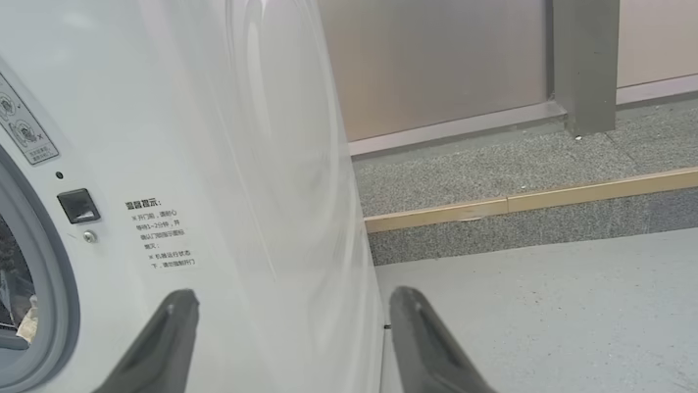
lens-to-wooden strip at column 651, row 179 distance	906 millimeters
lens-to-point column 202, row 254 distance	281 millimeters
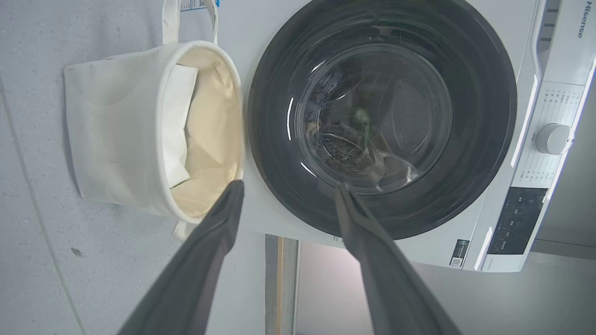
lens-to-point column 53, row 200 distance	366 millimeters
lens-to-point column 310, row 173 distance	497 millimeters
